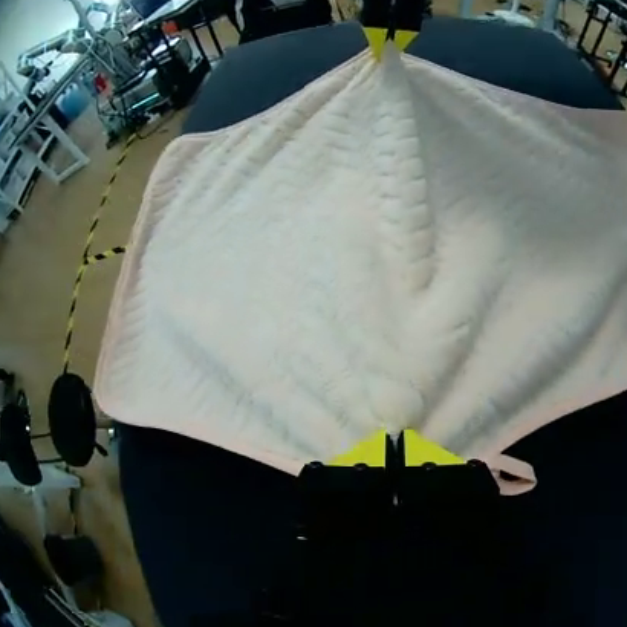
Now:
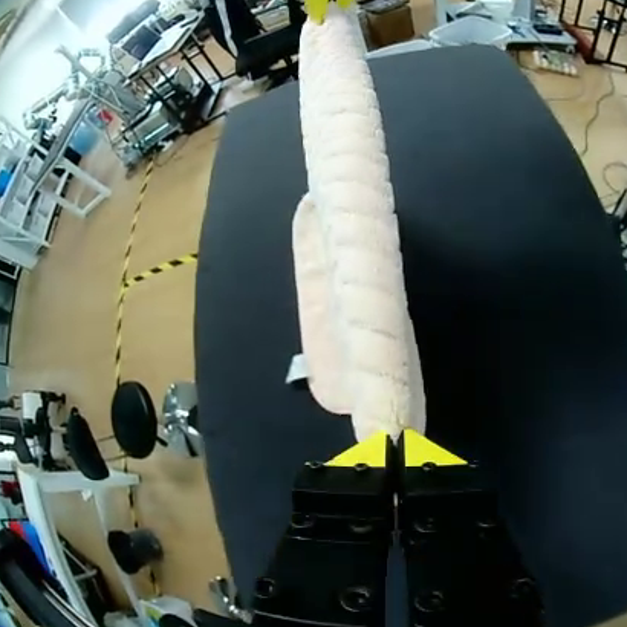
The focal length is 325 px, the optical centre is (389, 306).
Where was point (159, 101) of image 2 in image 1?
[154, 68]
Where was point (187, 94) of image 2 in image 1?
[184, 67]
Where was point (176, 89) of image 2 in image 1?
[173, 57]
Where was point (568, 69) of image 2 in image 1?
hidden
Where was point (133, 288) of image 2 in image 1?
[92, 267]
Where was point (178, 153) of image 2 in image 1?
[163, 126]
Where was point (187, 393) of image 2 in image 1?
hidden
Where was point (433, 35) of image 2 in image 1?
hidden
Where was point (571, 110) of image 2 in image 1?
hidden
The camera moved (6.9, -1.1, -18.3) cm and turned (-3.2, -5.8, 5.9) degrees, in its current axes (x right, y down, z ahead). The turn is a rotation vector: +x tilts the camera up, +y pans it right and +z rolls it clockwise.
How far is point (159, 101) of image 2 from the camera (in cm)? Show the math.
Same point in image 1: (154, 68)
Lens distortion: too large to triangulate
Estimated depth ≈ 142.6 cm
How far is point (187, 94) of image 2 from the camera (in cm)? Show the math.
Same point in image 1: (184, 67)
Lens distortion: too large to triangulate
Estimated depth ≈ 154.9 cm
